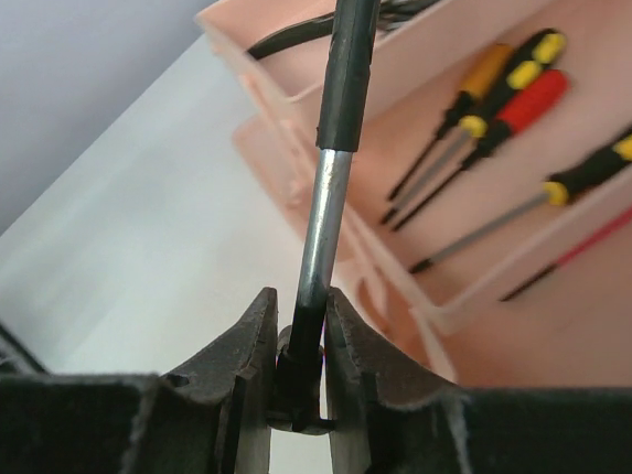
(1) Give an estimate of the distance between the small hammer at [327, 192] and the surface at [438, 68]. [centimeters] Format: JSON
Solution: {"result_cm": 20.4}
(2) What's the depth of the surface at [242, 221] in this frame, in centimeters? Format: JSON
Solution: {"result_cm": 52.1}
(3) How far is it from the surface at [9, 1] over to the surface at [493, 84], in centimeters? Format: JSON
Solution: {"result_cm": 67.6}
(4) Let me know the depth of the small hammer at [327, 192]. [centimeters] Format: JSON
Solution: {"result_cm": 12.1}
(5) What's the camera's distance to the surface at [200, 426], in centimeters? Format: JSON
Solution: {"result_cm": 4.3}
